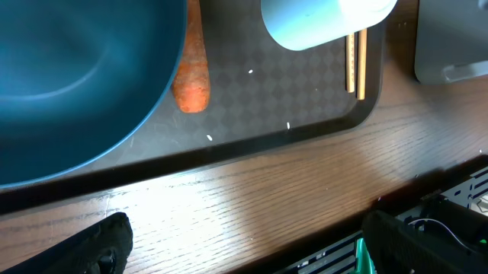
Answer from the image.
Along the approach vector, what's the offset from the TCP to the carrot?
A) 8.1 inches
B) 4.1 inches
B) 4.1 inches

Along the approach vector, what's the offset from the TCP to the large dark blue bowl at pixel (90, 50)?
A) 6.0 inches
B) 2.1 inches
C) 2.9 inches
D) 4.2 inches
D) 4.2 inches

The carrot sideways from the fingers: how far?
A) 1.5 inches left
B) 1.5 inches right
A) 1.5 inches left

Operator check: the large dark blue bowl left or right of TCP?
A) left
B) right
A) left

